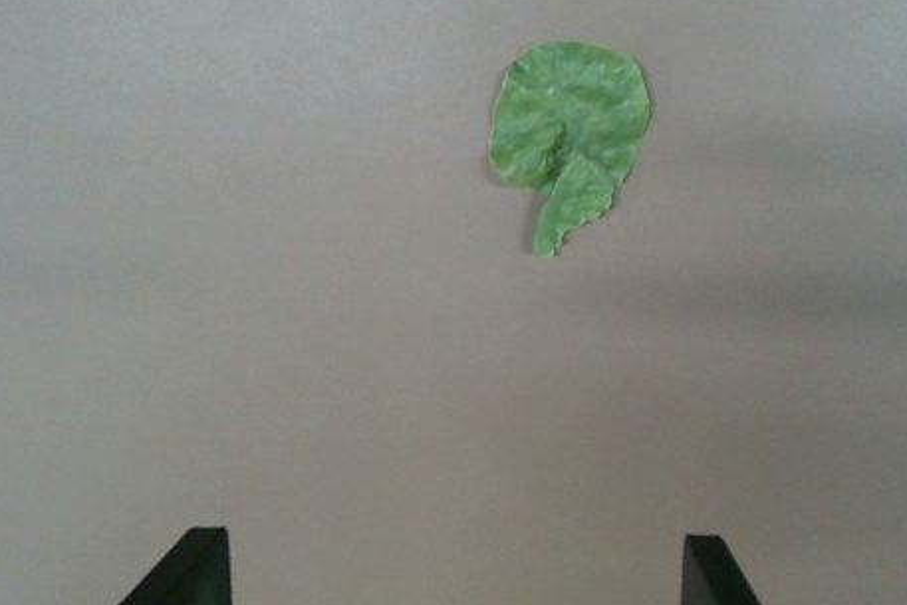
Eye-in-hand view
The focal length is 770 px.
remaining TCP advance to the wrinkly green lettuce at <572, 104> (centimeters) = 37.5
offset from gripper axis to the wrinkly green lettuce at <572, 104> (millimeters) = 55 right, 151 up
